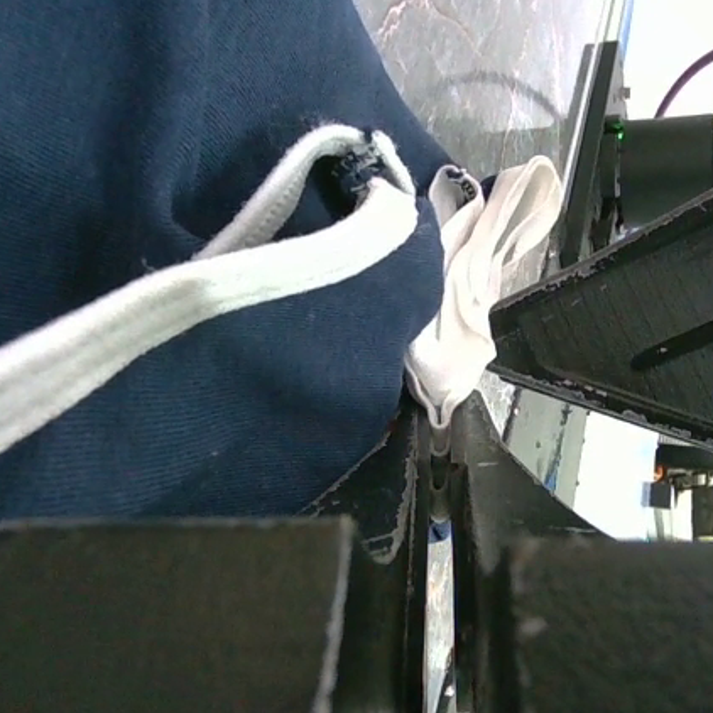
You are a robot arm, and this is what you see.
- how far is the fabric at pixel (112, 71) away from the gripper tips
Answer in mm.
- 95 millimeters
